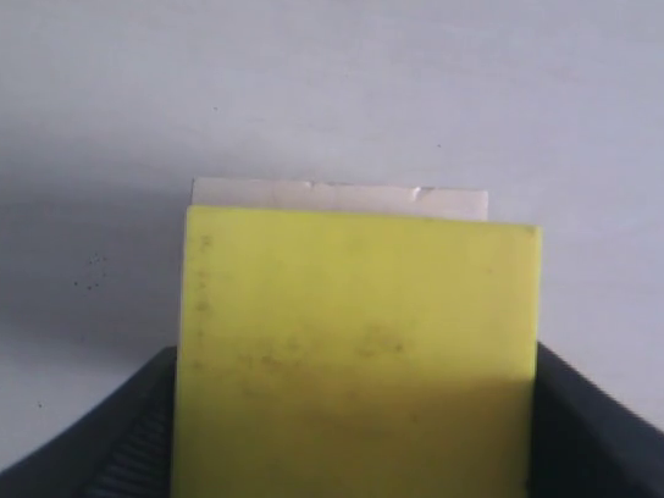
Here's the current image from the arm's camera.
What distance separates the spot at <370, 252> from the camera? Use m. 0.104
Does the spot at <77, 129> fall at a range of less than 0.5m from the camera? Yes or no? Yes.
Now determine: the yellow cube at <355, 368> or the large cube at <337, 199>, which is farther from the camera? large cube
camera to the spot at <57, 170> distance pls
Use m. 0.244
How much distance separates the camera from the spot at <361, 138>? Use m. 0.238
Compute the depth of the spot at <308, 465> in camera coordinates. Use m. 0.103
